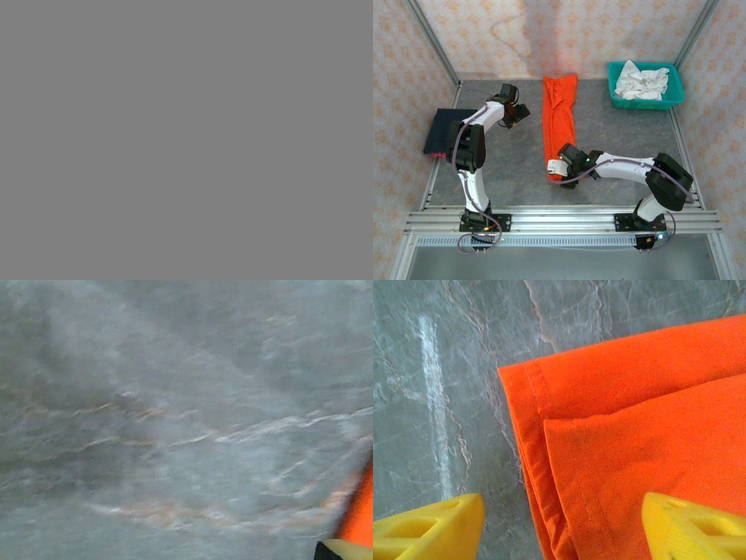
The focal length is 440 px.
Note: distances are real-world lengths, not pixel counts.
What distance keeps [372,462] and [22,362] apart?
140mm

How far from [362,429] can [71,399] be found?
11.4 centimetres

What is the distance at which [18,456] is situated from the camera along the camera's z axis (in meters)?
0.13

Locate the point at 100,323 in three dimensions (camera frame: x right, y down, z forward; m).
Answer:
(-0.026, -0.029, 0.127)

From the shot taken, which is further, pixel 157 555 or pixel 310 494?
pixel 310 494

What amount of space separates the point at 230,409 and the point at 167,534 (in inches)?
1.89

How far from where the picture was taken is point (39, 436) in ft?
0.42

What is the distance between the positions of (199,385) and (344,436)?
0.07 metres

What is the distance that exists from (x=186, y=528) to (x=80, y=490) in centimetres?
4.1

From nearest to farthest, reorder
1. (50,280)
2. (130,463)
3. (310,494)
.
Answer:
(50,280), (130,463), (310,494)

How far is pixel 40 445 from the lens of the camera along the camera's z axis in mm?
128

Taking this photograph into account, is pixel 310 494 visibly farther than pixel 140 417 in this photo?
Yes

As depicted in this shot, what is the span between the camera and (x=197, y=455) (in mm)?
150

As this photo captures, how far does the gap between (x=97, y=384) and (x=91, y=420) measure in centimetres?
1.1

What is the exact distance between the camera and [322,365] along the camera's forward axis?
0.534 ft

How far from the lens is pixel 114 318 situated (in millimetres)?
129

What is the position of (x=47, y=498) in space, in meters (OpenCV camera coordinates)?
(-0.043, 0.024, 0.132)

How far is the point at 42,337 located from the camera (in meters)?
0.12

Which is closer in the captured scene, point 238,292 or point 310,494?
point 238,292

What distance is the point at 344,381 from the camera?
16.8 cm

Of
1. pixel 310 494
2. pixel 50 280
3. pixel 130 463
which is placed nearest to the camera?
pixel 50 280

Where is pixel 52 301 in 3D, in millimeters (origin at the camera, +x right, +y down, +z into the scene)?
(-38, -34, 121)

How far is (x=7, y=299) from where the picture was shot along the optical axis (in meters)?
0.12
